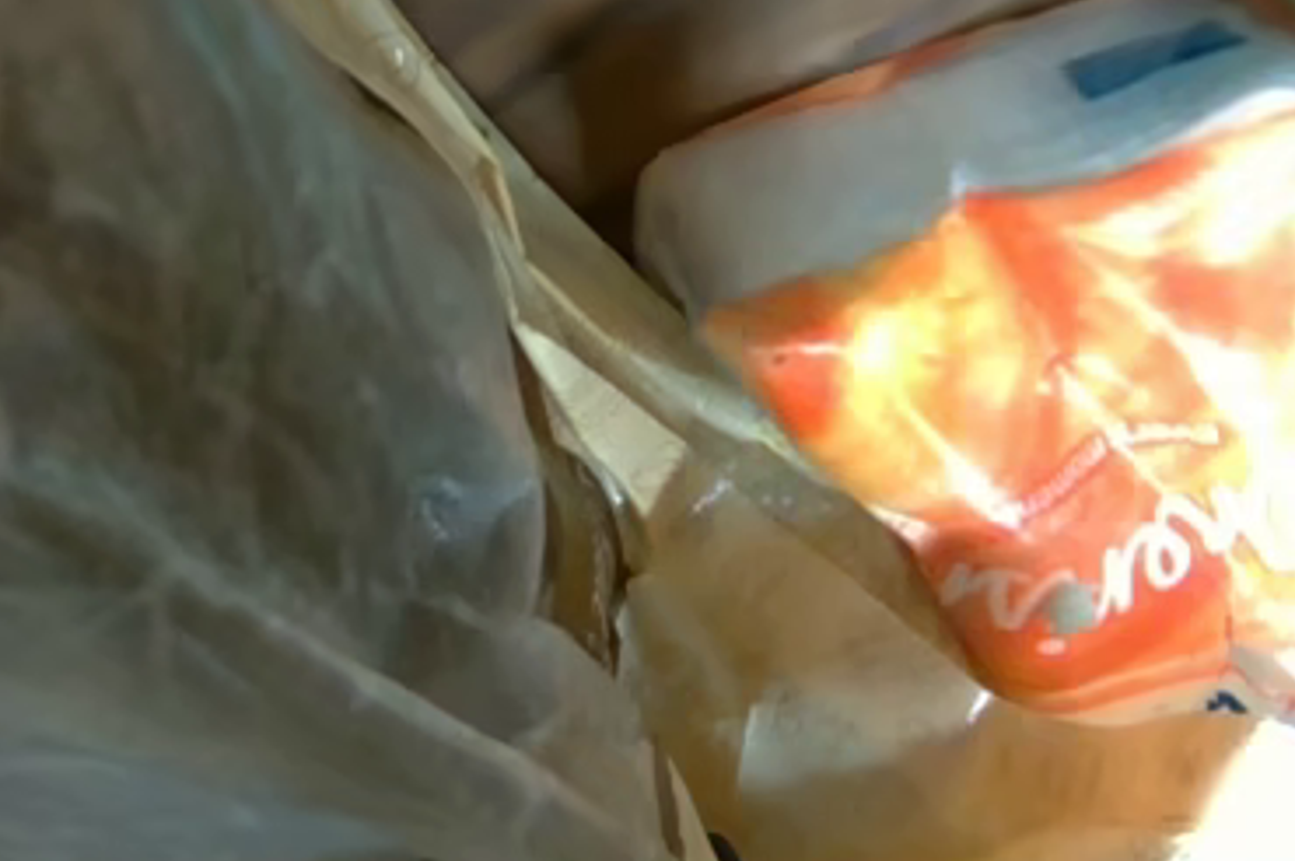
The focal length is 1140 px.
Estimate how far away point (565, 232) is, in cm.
10.0
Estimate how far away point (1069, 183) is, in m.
0.083
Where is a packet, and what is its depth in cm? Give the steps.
Location: (1069, 379)
Edges: (1007, 28), (1038, 709)
Span in the image = sqrt((1038 - 1007)^2 + (709 - 28)^2) = 682 px
Actual span ≈ 5.8 cm
Depth = focal length * actual span / span in the image = 1140 * 5.8 / 682 = 9.7 cm
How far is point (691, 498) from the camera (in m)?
0.106
